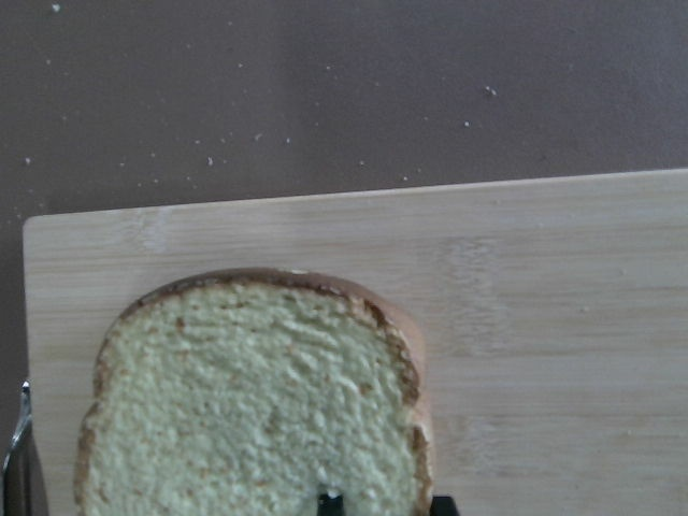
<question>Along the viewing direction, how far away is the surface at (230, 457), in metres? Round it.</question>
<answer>0.15 m from the camera.</answer>
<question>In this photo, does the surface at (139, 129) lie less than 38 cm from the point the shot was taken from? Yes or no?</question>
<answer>yes</answer>
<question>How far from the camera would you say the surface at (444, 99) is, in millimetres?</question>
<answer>Around 177 mm.</answer>
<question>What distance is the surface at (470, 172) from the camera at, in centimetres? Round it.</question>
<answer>Close to 18 cm.</answer>
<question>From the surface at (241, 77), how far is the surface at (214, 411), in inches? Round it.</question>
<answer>It's about 5 in.</answer>
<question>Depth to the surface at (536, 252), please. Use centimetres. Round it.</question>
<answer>About 16 cm from the camera.</answer>
